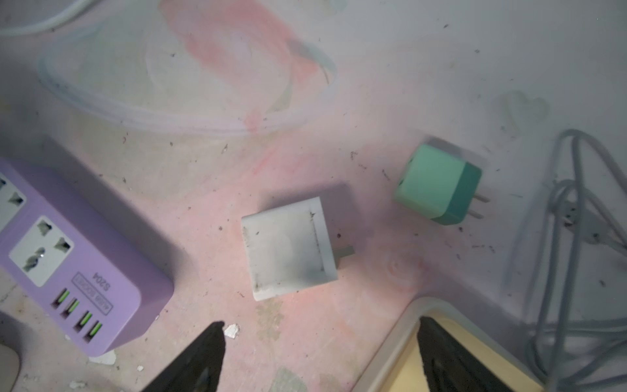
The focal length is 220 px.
Operator: Trading the positions of the white charger block at 286,234 and the purple plastic power strip, which of them, the purple plastic power strip or the white charger block at 286,234, moves to the left?
Robot: The white charger block
Operator: In image pixels, stepping by dx = x of the white charger block at 286,234 minus x of the purple plastic power strip moves you which way, left or right?
Robot: Right
